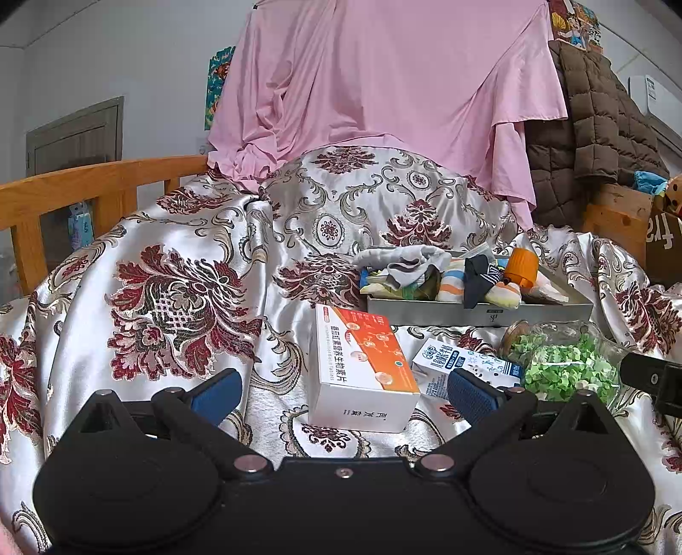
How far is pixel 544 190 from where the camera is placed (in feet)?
2.44

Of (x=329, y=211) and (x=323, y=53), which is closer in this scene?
(x=329, y=211)

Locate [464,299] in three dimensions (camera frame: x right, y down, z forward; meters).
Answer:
(0.145, 0.006, 0.371)

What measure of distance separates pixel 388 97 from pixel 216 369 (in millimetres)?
1091

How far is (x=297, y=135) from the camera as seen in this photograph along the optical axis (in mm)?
1008

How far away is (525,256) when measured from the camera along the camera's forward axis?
379 mm

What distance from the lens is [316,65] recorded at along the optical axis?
94.5 cm

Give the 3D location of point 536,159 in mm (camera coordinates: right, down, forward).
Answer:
(576, -408, 771)

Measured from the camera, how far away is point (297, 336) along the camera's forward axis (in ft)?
1.06

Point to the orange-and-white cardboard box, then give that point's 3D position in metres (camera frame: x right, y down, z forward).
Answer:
(362, 372), at (0.013, 0.057, 0.230)

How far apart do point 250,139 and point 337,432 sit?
1.08 m

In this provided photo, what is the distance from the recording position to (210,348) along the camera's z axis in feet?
0.73

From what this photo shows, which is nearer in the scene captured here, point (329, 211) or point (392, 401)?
point (392, 401)

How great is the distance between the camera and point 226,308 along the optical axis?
28.2 cm

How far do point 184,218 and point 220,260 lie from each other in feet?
0.42

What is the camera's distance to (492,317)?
38.1 centimetres

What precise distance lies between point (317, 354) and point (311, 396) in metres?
0.03

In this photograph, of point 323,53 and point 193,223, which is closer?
point 193,223
